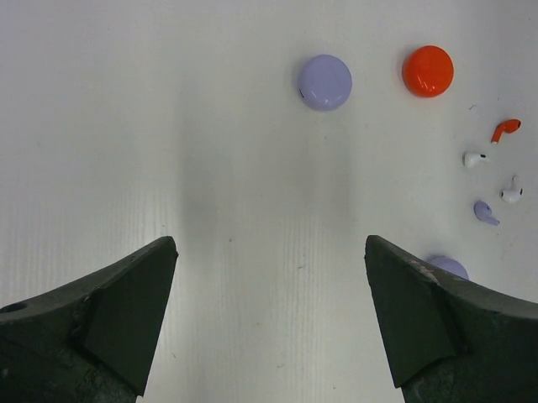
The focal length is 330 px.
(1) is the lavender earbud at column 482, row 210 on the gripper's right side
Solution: yep
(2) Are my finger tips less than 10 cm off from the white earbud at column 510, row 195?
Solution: nope
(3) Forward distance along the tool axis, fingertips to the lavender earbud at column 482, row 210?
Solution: 4.8 in
